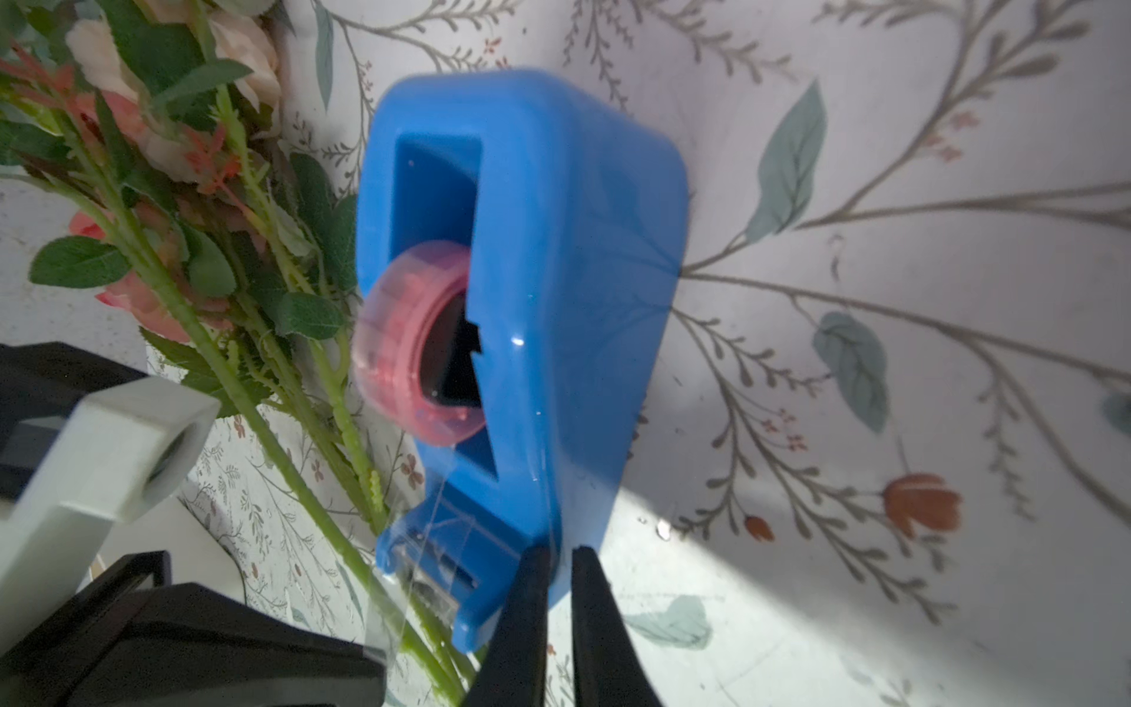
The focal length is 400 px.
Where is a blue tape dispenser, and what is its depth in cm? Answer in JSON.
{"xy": [524, 197], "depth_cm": 6.4}
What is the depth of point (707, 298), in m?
0.09
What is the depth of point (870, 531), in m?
0.08
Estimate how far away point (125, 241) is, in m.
0.16
